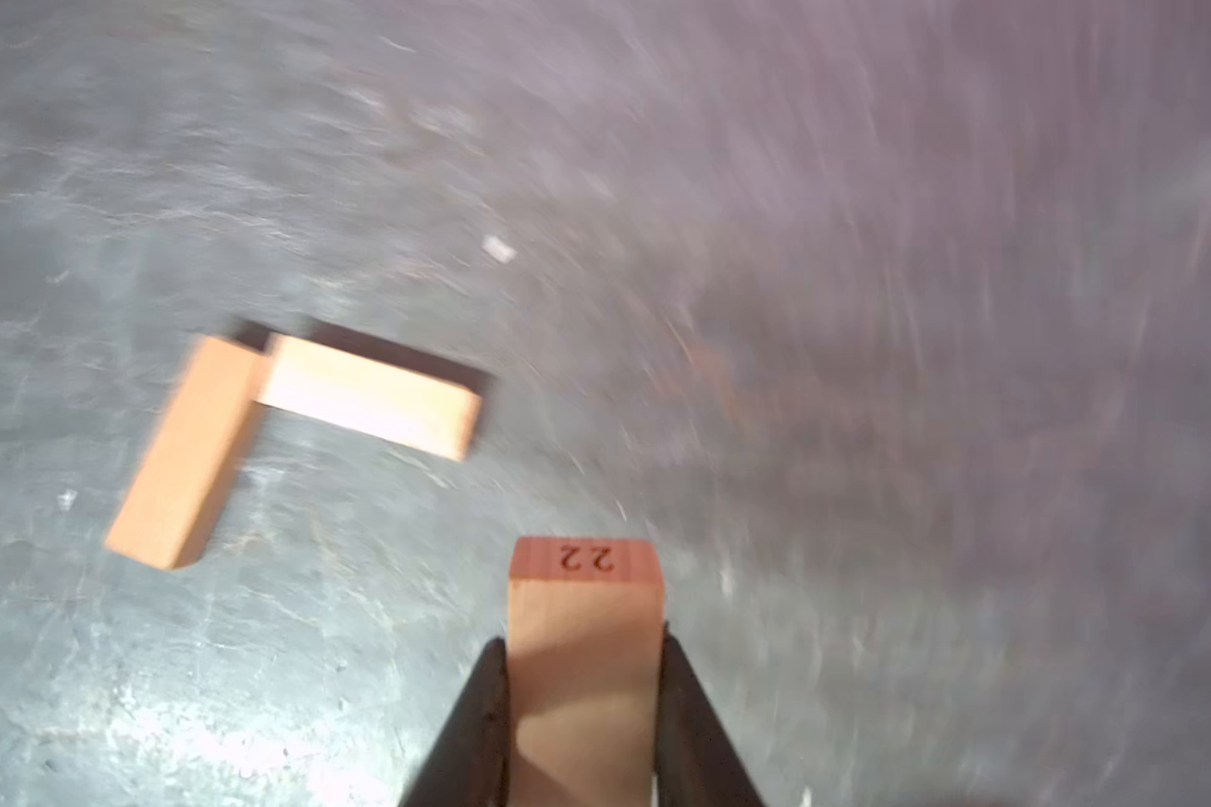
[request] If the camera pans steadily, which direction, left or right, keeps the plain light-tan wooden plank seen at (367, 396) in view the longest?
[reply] left
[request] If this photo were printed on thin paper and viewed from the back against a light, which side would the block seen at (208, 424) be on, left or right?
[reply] right
